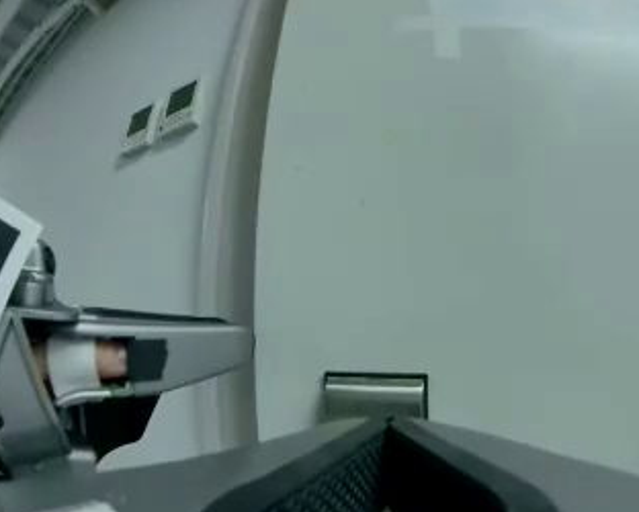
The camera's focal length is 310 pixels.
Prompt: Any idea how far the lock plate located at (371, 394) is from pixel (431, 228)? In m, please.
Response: 0.12 meters

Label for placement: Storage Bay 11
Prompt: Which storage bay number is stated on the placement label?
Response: The placement label states storage bay 11.

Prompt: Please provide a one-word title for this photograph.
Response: Door

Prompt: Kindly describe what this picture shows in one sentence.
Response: The picture shows a close view of a pale, flat door-like panel with a metal fitting, beside a white wall, with grey gripper parts visible in the foreground and at the left.

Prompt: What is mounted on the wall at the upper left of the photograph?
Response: Two small white devices with dark screens are mounted next to each other on the wall.

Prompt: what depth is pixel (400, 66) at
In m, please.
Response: 0.22 meters

